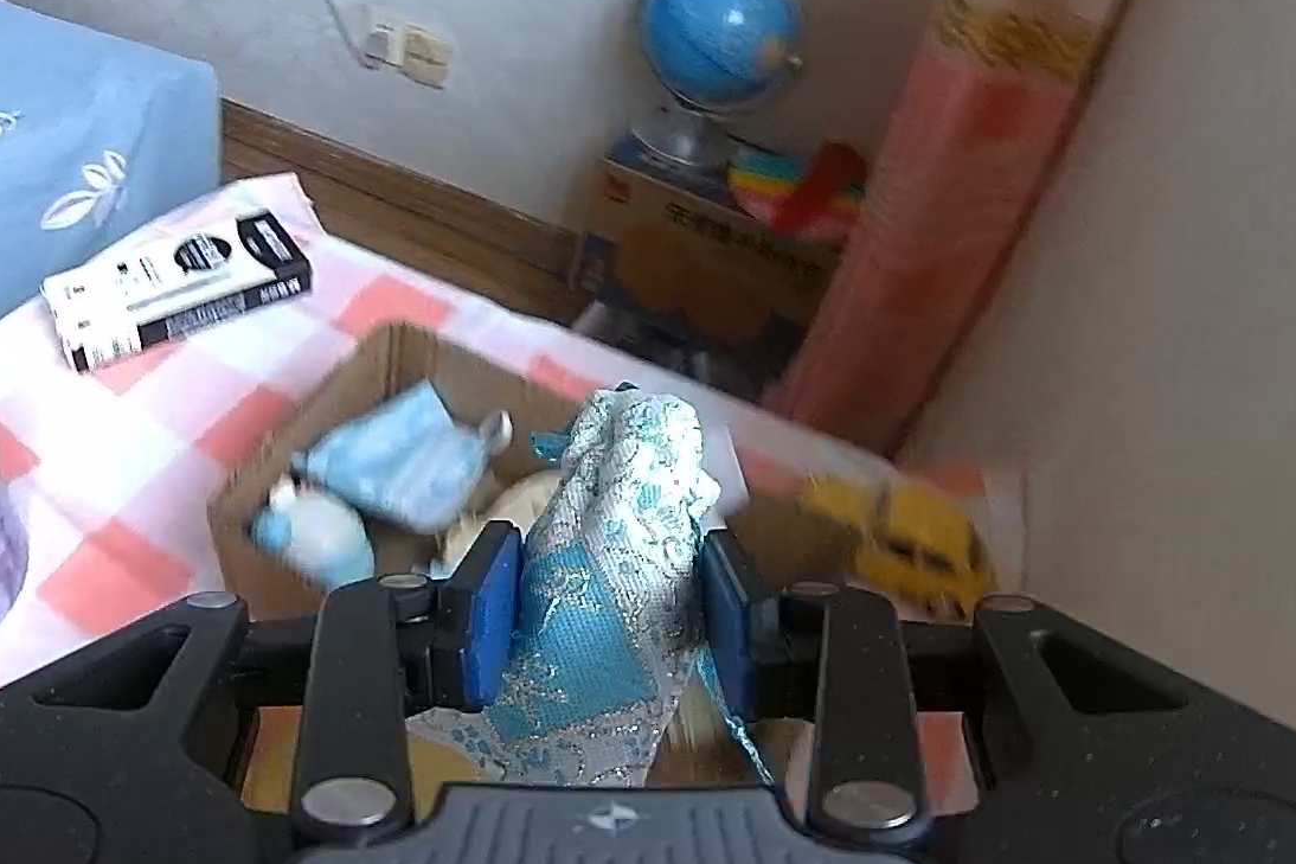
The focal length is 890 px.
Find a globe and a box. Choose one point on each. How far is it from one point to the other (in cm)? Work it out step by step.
Globe: at (717, 24), depth ≈ 97.3 cm
Box: at (672, 249), depth ≈ 110.4 cm
Offset across the image ≈ 25.6 cm
Depth offset = 110.4 - 97.3 = 13.1 cm
Straight-line distance = √(offset across the image² + depth offset²) = √(25.6² + 13.1²) = 28.8 cm
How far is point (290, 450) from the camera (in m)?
0.332
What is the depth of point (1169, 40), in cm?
50.5
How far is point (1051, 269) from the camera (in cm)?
63.9
